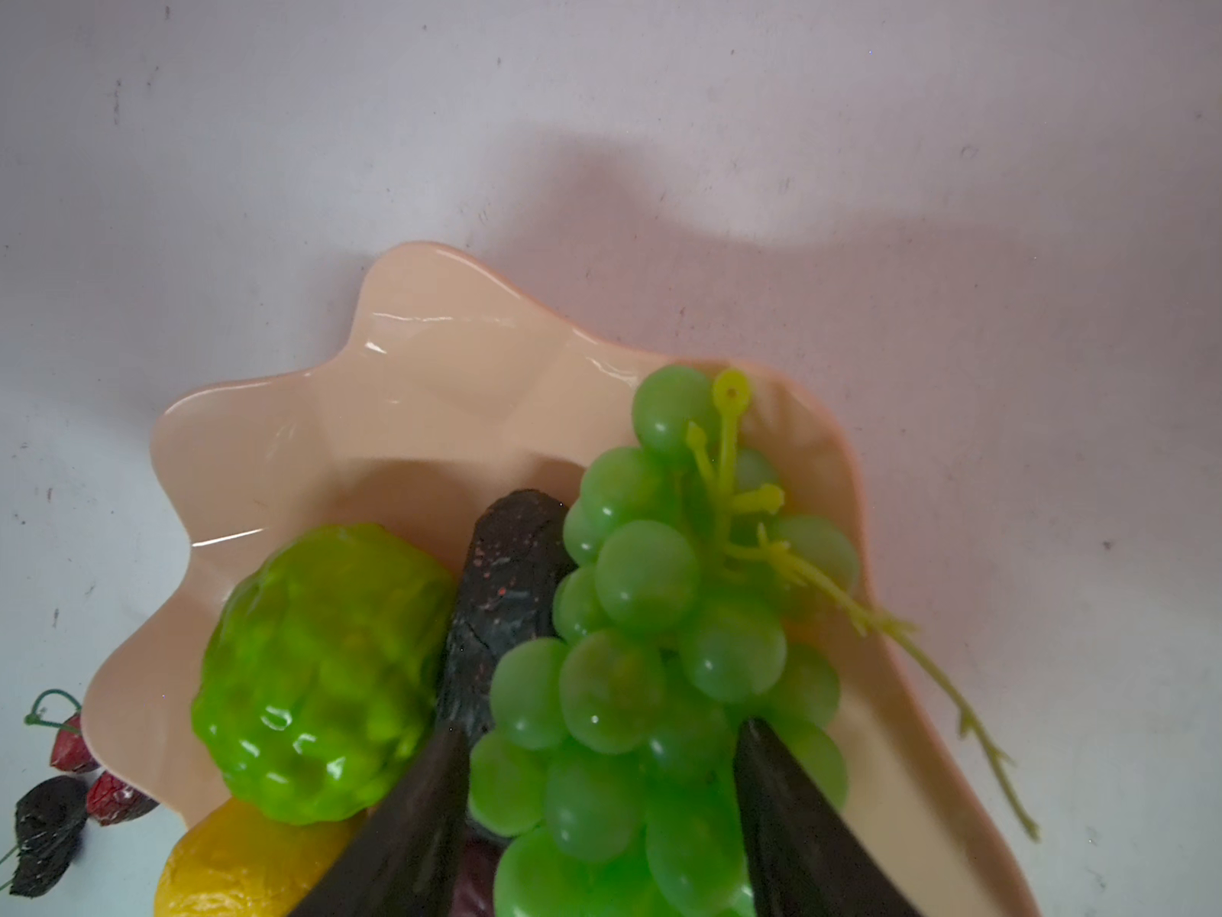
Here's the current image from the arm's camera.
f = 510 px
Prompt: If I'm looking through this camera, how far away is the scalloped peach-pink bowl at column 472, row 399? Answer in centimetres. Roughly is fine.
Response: Looks like 16 centimetres.

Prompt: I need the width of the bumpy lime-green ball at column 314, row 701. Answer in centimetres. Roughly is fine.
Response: Close to 6 centimetres.

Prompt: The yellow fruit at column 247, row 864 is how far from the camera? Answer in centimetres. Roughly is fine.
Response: Depth: 14 centimetres.

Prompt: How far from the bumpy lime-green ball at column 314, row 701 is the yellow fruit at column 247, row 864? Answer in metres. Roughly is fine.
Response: Around 0.06 metres.

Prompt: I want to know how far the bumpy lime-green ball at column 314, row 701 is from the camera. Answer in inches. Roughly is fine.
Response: 5 inches or so.

